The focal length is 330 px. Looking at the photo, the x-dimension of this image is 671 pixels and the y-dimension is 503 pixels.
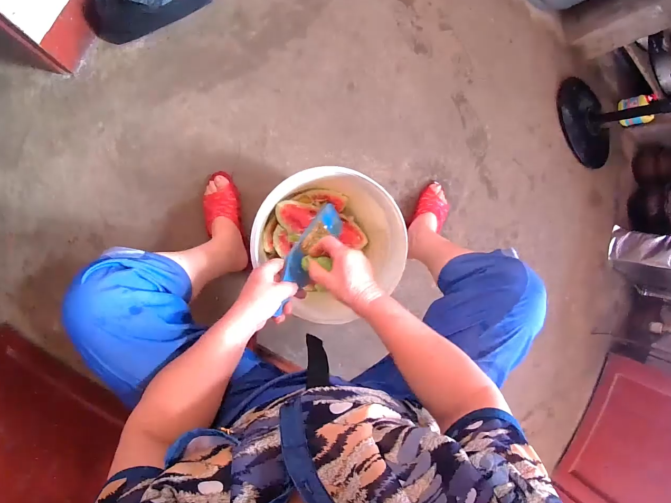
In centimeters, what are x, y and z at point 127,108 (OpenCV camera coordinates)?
(-54.7, -37.7, 66.8)

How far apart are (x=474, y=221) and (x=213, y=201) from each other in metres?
0.721

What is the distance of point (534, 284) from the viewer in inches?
16.00

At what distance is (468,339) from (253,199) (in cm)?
56.2

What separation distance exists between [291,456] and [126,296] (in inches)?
10.78

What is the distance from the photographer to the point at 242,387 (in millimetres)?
411

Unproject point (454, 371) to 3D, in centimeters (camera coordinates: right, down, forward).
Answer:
(14.5, 14.5, 35.5)

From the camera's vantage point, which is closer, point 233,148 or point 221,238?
point 221,238

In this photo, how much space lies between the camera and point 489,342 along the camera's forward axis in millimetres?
406

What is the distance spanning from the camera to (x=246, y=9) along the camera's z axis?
69.3 centimetres

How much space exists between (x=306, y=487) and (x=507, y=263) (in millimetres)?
430

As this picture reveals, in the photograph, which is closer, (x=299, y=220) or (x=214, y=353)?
(x=214, y=353)

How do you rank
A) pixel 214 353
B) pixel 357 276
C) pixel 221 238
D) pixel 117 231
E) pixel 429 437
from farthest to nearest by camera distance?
1. pixel 117 231
2. pixel 221 238
3. pixel 357 276
4. pixel 214 353
5. pixel 429 437

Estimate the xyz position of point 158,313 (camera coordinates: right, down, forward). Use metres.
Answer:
(-0.229, 0.082, 0.372)

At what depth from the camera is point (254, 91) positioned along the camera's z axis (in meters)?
0.720

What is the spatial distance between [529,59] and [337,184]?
96.0 cm

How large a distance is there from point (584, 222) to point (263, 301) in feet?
4.528

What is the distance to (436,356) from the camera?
377 mm

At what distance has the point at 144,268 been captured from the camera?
15.72 inches

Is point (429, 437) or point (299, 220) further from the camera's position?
point (299, 220)

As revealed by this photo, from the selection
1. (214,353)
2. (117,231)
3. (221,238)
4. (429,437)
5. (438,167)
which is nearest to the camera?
(429,437)

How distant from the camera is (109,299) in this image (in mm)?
322

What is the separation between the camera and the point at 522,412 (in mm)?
1167
